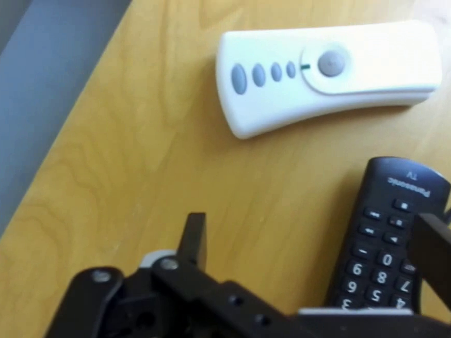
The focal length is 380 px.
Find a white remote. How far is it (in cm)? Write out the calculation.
Pixel: (329, 71)
Edge pixels: (217, 86), (441, 68)
Size in the image = √((441 - 217)² + (86 - 68)²) = 225 px
Real size ≈ 13.0 cm
Distance = focal length × real size / size in the image = 380 × 13.0 / 225 = 22.0 cm
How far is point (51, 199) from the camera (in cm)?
23.9
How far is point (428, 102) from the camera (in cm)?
24.6
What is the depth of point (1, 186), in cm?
48.0
